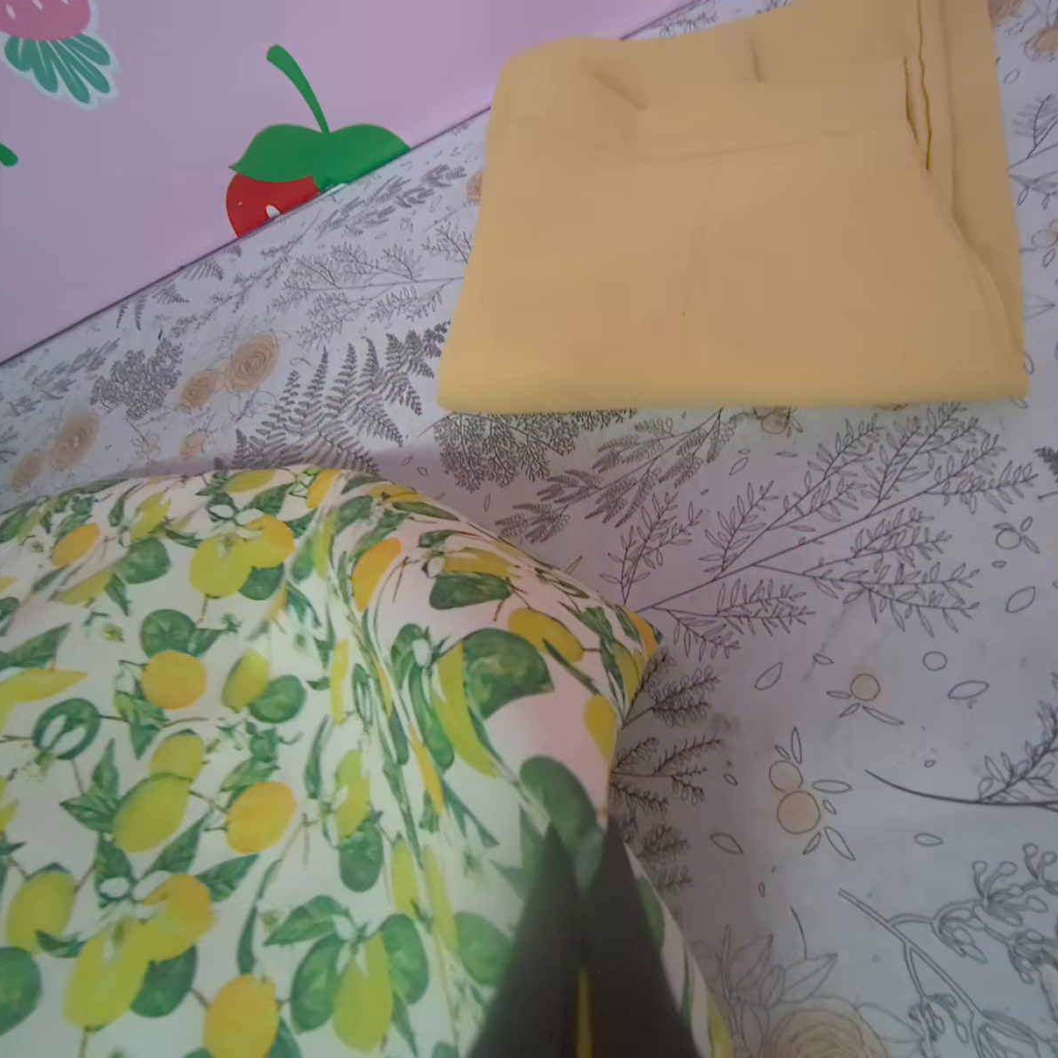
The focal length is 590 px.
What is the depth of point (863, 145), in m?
0.251
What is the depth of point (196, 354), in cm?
39.1
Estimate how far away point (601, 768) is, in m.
0.102
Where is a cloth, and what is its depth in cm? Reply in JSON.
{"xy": [750, 233], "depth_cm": 25.0}
